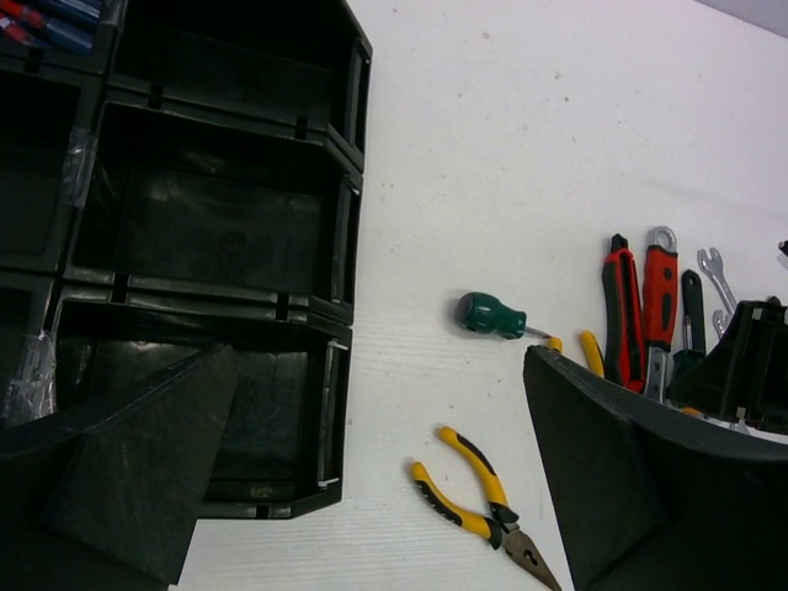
Prompt: fingertips to the green-handled screwdriver at (480, 313) under 10 centimeters? (Y/N)
Response: N

Prompt: Distance of the black organizer tray at (277, 468) from the lens? A rough figure will do.
Response: 34 centimeters

Prompt: does the gripper need to shift left to line up with the black organizer tray at (277, 468)
(Y/N)
Response: Y

